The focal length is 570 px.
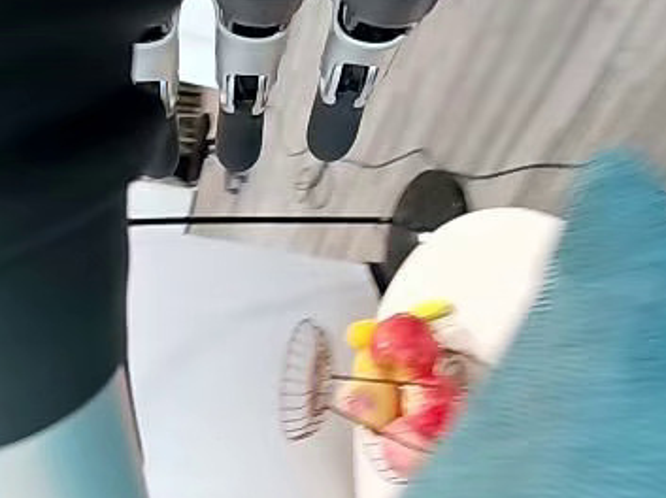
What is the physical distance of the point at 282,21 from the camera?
5.17 inches

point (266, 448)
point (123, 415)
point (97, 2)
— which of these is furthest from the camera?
point (266, 448)

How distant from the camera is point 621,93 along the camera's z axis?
1.012 m

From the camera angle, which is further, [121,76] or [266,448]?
[266,448]

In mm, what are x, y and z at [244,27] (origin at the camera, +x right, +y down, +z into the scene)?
(-21, -53, 133)

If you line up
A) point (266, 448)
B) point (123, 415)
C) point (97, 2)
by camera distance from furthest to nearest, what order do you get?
point (266, 448) > point (123, 415) > point (97, 2)

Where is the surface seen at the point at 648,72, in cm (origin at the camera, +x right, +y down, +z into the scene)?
(46.7, -27.1, 96.8)

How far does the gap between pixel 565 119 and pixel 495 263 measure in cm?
48.9

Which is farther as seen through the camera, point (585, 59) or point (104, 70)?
point (585, 59)

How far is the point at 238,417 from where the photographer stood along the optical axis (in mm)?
1090

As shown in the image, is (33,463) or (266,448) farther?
(266,448)

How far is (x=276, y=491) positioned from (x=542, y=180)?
0.745 m

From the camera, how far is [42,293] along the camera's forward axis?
5.6 centimetres

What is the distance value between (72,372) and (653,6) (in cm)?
110.4

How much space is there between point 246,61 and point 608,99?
1.026 metres

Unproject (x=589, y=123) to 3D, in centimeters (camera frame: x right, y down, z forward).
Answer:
(42.7, -21.7, 107.5)

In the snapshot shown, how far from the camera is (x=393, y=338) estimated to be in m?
0.770

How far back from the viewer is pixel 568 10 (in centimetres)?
113.4

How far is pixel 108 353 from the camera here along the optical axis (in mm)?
66

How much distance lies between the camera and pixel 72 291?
5.9 cm

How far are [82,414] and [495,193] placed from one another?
1279mm

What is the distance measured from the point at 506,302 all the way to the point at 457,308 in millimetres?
97

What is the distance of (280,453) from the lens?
1.054 m
